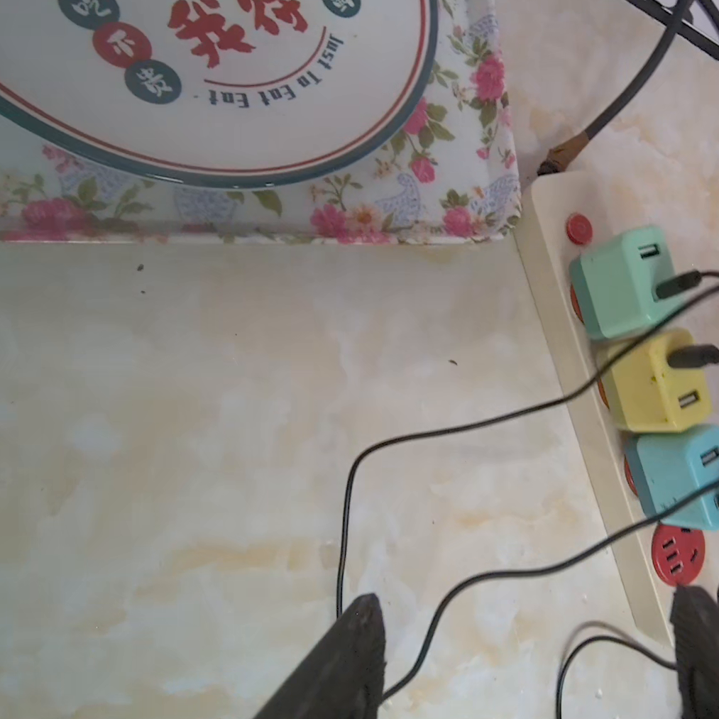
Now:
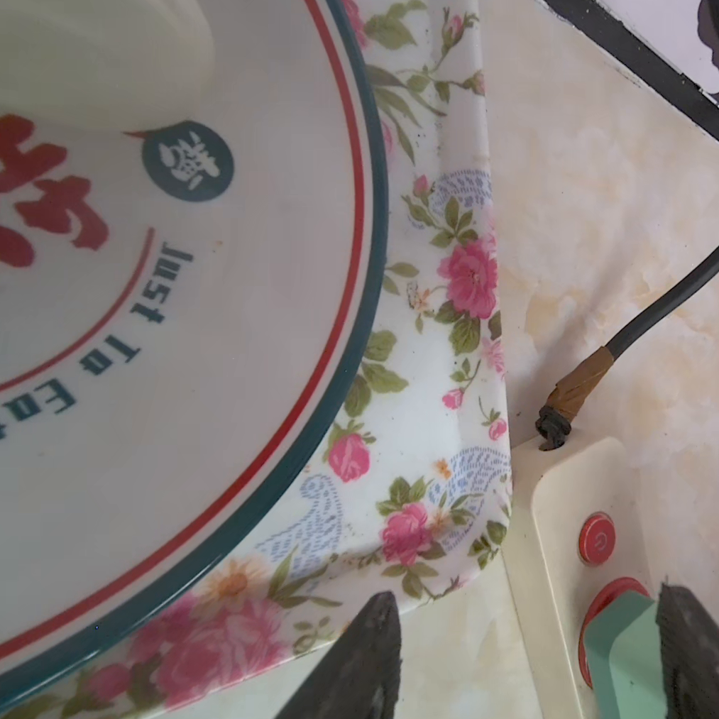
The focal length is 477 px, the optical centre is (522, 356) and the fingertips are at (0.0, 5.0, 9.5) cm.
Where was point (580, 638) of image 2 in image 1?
[570, 284]
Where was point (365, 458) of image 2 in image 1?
[432, 173]
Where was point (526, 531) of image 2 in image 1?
[530, 217]
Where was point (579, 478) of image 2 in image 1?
[564, 188]
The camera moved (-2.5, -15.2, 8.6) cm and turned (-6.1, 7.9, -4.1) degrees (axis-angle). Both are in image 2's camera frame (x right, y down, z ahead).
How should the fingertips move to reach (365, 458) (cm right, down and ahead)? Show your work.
In image 1: (432, 173)
Lens distortion: small
Corrected for the turn = (432, 173) rotated by (6.1, -7.9, 4.1) degrees = (372, 95)
Parallax in y = 95 - 458 = -363 px
Pixels from centre = 95 - 356 = -261 px
Depth = (focal length * move down - pixels from centre * move ahead) / parallax = (477 * (-15.2) - (-261) * 8.6) / (-363) = (-7250.4 - (-2244.6)) / (-363) = -5005.8 / (-363) = 13.8 cm
Right of the camera: about -4.5 cm
Down from the camera: about 2.8 cm
From the fingertips = (right, down, depth) - fingertips = (-4.5, 2.8, 13.8) - (0.0, 5.0, 9.5) = (-4.5, -2.2, 4.3) cm
Between the fingers? no
